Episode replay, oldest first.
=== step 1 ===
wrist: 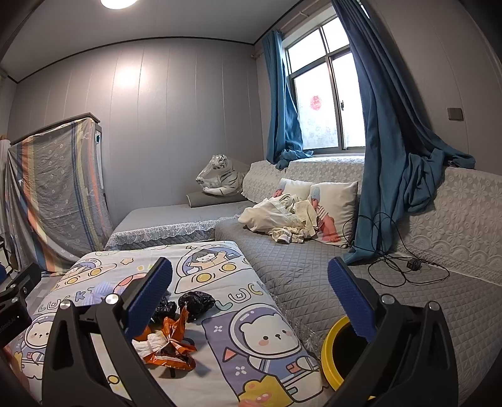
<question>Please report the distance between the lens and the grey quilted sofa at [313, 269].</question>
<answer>765 millimeters.</answer>
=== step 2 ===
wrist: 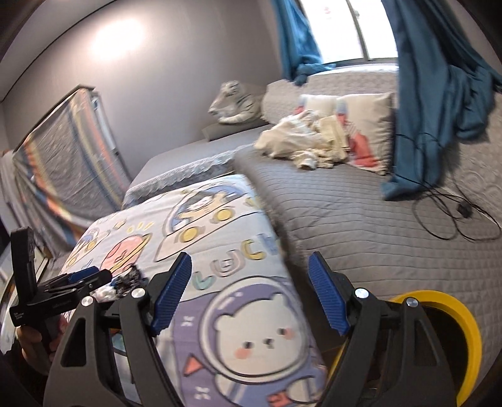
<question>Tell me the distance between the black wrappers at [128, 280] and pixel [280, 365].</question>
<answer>283 millimeters.</answer>
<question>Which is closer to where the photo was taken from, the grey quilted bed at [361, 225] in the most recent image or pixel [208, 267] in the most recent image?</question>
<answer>Pixel [208, 267] in the most recent image.</answer>
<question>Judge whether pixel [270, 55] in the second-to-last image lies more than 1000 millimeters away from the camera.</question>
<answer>Yes.</answer>
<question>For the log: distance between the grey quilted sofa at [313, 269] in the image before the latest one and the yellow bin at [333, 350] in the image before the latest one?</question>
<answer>519 millimeters.</answer>
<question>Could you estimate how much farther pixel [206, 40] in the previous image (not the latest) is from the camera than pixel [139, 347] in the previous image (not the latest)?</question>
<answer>1918 millimeters.</answer>
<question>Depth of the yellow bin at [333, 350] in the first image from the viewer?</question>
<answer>259 millimeters.</answer>
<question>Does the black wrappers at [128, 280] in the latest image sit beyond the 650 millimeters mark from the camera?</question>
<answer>No.</answer>
